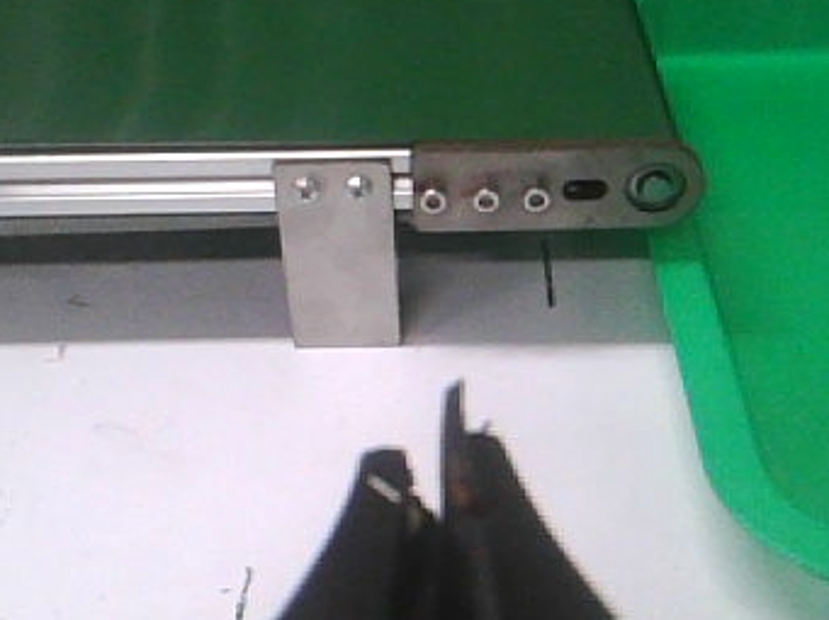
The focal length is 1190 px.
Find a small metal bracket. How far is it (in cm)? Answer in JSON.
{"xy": [331, 200], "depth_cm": 33.8}
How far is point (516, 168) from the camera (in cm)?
33.0
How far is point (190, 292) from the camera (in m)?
0.394
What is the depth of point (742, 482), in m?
0.280
